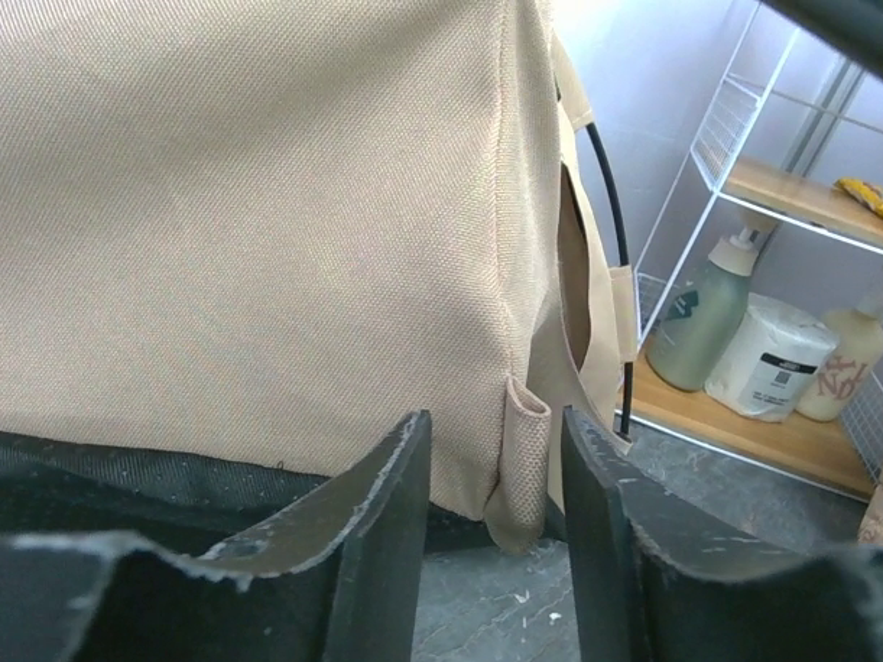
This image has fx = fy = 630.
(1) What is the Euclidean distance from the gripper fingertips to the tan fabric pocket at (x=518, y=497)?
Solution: ~1.9 centimeters
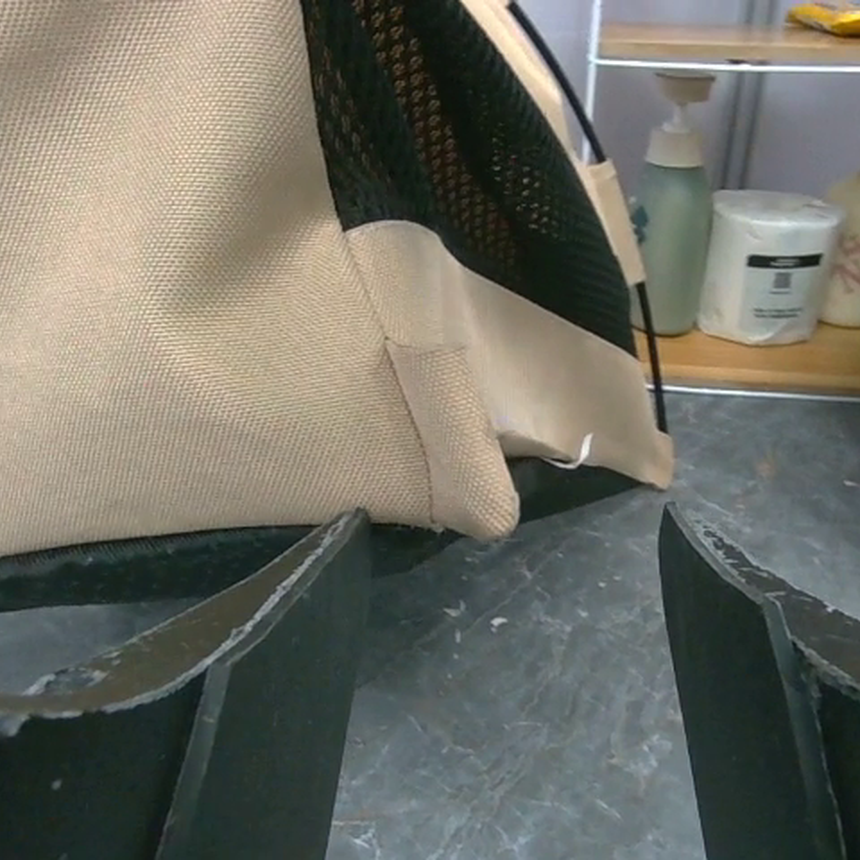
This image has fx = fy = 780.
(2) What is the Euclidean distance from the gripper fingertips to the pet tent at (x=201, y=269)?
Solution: ~9.1 centimeters
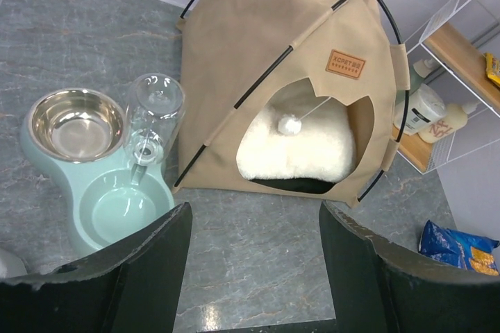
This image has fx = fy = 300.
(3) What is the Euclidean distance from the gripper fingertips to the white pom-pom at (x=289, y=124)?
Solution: ~39.5 centimeters
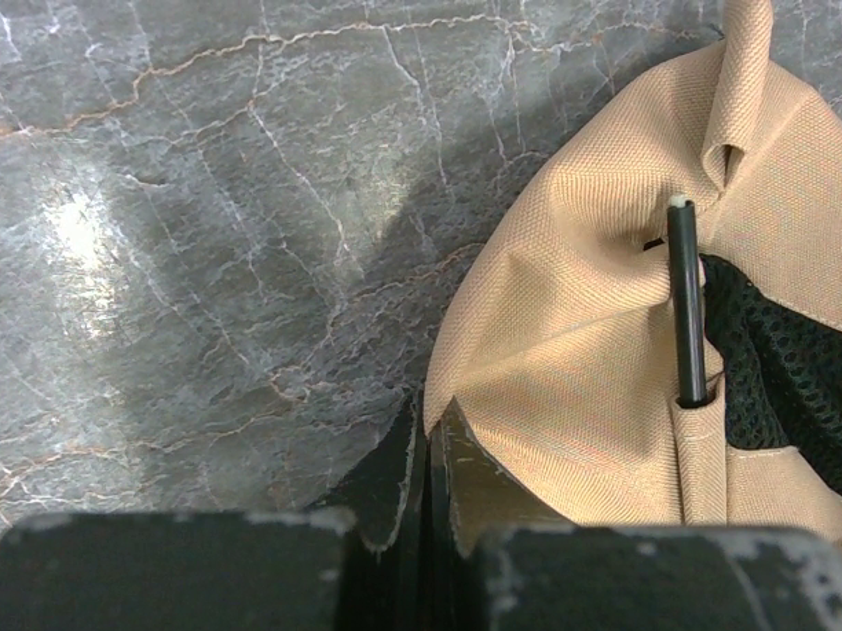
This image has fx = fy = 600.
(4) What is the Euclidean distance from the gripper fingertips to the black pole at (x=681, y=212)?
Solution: ~7.5 centimeters
